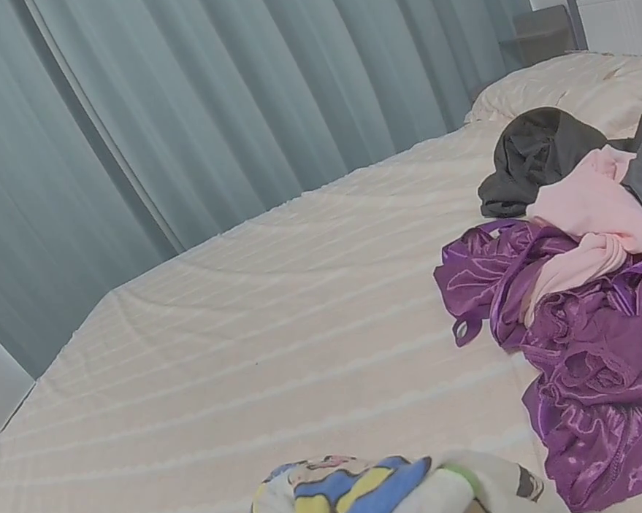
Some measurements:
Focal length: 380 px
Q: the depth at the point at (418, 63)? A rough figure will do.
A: 133 cm
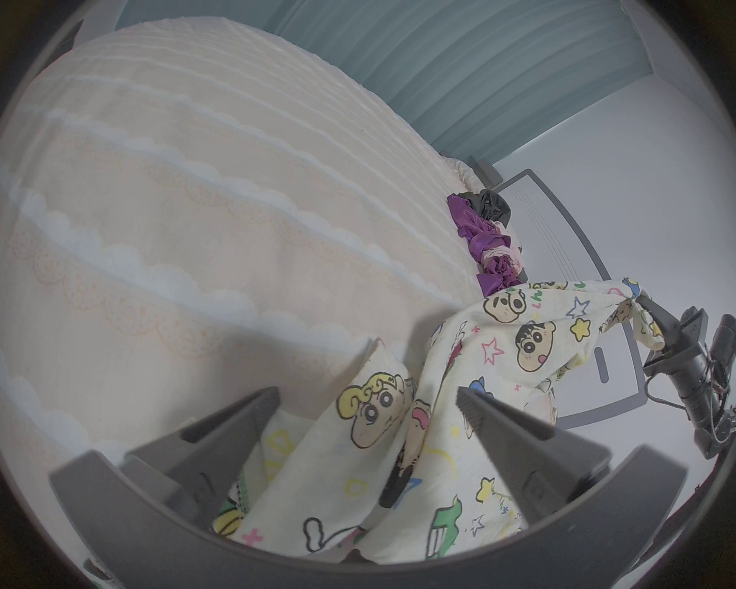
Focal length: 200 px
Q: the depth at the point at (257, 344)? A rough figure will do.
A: 8 cm
